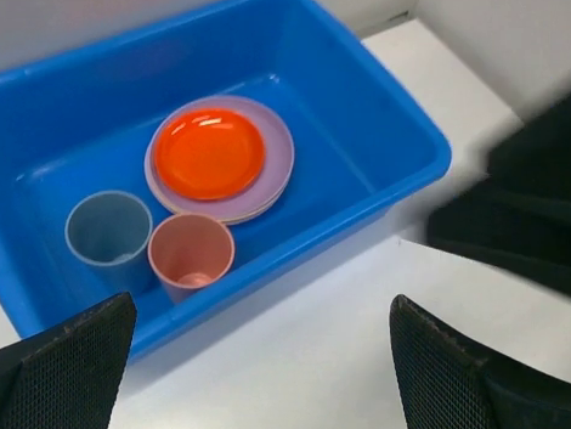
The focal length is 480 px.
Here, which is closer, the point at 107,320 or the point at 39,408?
the point at 39,408

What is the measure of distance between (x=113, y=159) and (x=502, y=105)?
0.660 metres

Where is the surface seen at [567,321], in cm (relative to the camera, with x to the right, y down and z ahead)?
(39.1, 14.8, 65.2)

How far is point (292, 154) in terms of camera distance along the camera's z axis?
0.666 meters

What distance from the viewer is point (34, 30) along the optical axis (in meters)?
0.552

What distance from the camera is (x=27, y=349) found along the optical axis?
95 mm

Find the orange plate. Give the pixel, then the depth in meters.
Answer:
(210,153), 0.676 meters

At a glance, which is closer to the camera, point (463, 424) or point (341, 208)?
point (463, 424)

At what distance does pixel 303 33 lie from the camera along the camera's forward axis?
71.8 centimetres

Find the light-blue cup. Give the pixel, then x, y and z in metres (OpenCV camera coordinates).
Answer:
(109, 230), at (-0.206, 0.019, 0.555)

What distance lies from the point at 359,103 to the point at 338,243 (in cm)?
19.7

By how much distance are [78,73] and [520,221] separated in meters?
0.583

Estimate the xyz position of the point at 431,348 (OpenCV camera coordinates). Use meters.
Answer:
(0.034, 0.031, 0.108)

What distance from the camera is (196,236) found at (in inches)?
20.86

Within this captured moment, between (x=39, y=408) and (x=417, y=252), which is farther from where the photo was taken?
(x=417, y=252)

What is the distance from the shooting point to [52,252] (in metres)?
0.598

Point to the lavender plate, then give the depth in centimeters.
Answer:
[276,170], 67.1 centimeters

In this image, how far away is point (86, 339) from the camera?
0.112m

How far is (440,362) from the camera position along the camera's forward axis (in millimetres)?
101

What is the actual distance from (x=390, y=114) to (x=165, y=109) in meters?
0.331
